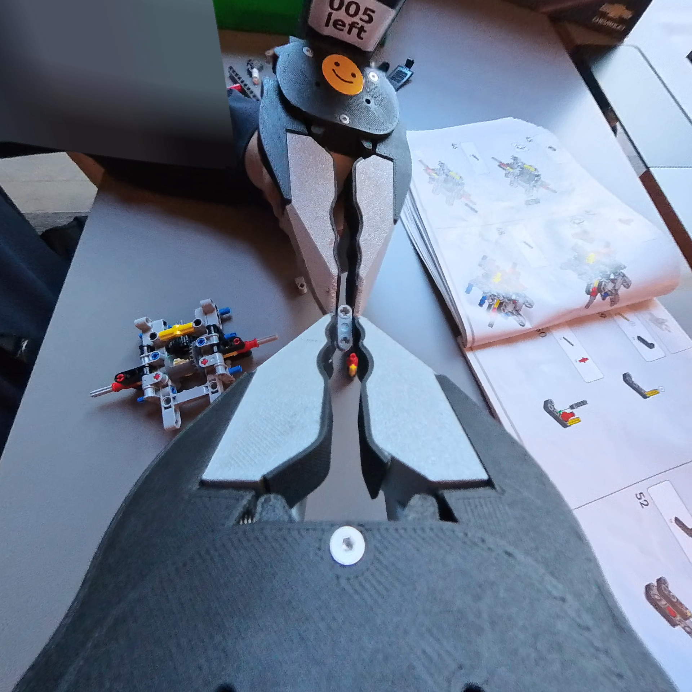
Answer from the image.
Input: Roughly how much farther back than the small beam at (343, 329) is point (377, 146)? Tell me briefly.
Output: 28 mm.
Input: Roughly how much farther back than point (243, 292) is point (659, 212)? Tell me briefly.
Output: 68 mm.
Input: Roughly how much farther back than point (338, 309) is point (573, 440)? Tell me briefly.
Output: 63 mm.
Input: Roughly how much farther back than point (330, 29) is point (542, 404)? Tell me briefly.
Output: 63 mm.
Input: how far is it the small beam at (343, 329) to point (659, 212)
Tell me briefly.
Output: 414 mm
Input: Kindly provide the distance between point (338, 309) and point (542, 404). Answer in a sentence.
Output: It's about 182 mm.
